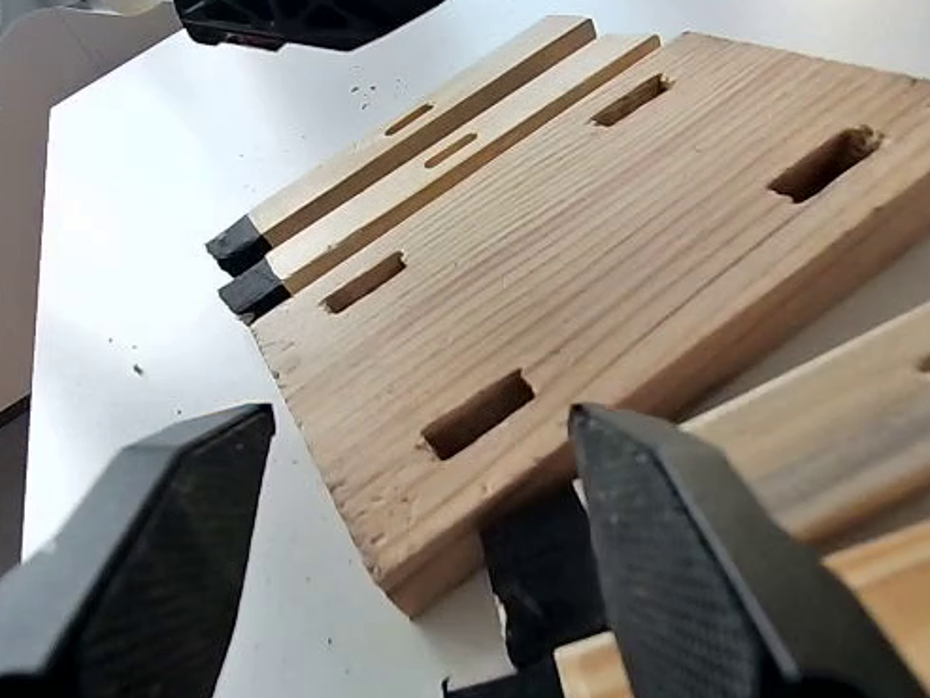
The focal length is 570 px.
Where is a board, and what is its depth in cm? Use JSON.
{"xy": [615, 251], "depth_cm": 19.0}
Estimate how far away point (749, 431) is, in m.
0.142
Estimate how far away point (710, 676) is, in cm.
5.6
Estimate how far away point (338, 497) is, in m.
0.168
